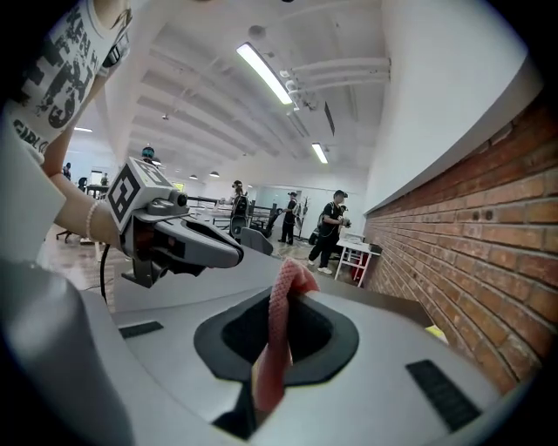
**which is nearer, the point at [172, 284] or the point at [295, 272]**
the point at [295, 272]

**which is nearer, the cloth at pixel [281, 335] or the point at [257, 236]**
the cloth at pixel [281, 335]

**which is nearer, the point at [319, 264] or the point at [381, 277]**
the point at [381, 277]

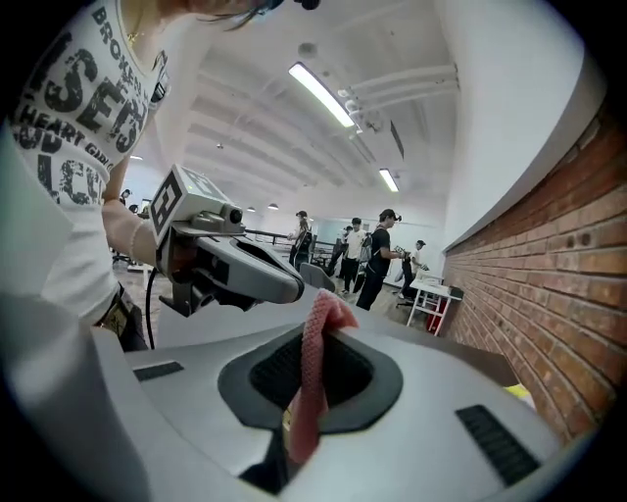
**which is nearer, the cloth at pixel [312, 373] or the point at [247, 130]**
the cloth at pixel [312, 373]

**which is nearer, the point at [270, 282] or the point at [407, 162]**
the point at [270, 282]

**which is nearer, the point at [360, 180] or the point at [313, 384]**
the point at [313, 384]

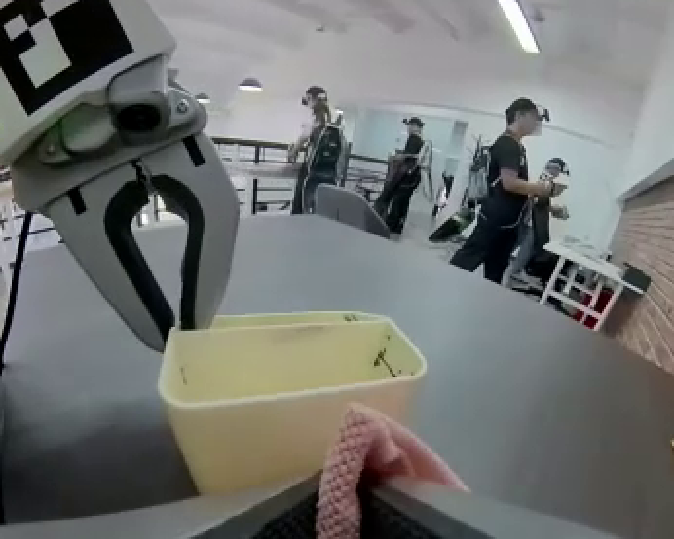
**which is nearer, the point at [113, 183] or the point at [597, 485]**
the point at [113, 183]

**which is nearer, the point at [343, 329] or the point at [482, 516]**
the point at [482, 516]

**which is nearer, the point at [92, 503] or the point at [599, 232]**
the point at [92, 503]

